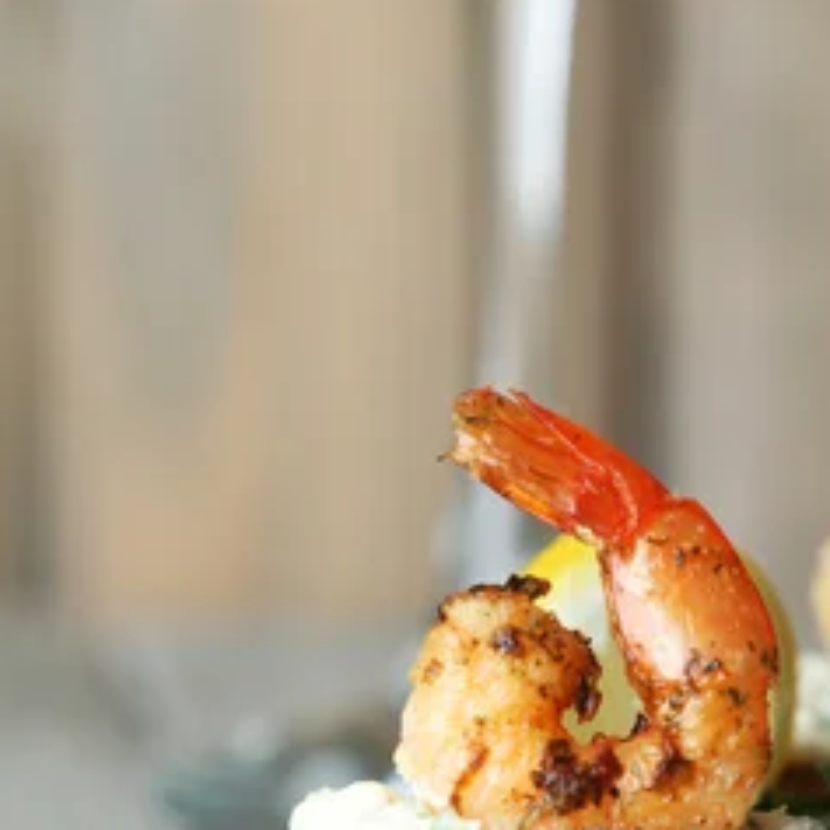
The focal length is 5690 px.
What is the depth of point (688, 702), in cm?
48.5
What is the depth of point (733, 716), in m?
0.48
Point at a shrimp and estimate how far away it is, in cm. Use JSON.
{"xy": [555, 667], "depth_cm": 48.6}
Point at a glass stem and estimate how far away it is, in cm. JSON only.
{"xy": [523, 134], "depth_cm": 67.1}
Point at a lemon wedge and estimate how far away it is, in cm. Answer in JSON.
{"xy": [618, 691], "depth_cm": 54.1}
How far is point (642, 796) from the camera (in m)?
0.48
